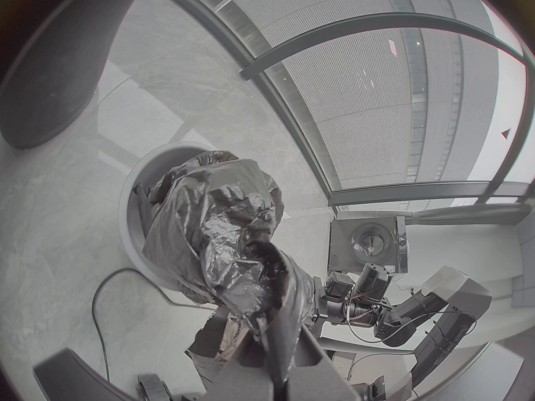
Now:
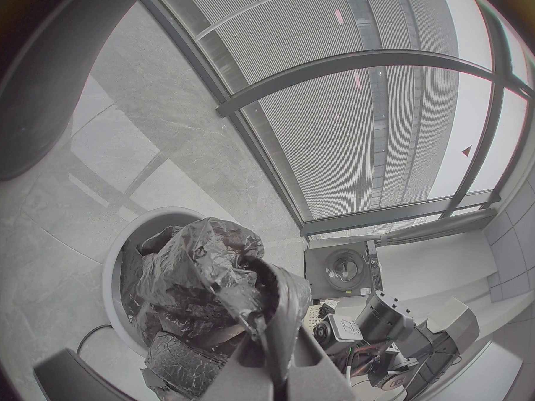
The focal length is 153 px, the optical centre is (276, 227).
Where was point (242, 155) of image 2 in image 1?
[268, 117]
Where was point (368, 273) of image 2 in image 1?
[394, 251]
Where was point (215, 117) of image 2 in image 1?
[239, 79]
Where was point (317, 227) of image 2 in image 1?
[346, 198]
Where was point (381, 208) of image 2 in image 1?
[416, 183]
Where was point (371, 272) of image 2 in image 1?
[398, 249]
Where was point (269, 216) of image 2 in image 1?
[296, 181]
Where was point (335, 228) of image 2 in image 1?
[364, 200]
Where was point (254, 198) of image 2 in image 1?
[280, 160]
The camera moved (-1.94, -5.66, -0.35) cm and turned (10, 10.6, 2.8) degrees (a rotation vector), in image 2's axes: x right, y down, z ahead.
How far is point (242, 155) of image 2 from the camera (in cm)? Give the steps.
Match in image 1: (268, 117)
Lens distortion: too large to triangulate
Depth by eye ≈ 76.6 cm
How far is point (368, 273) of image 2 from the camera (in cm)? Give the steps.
Match in image 1: (394, 251)
Lens distortion: too large to triangulate
Depth by eye ≈ 132.5 cm
